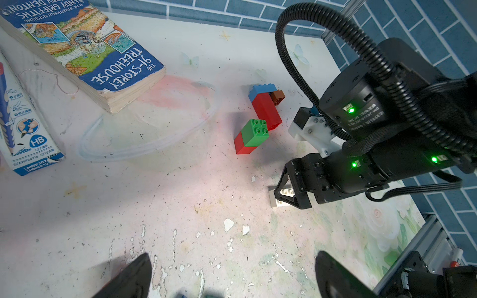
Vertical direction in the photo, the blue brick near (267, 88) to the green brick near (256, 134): down.
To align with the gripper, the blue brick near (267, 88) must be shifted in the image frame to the left.
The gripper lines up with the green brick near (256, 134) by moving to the right.
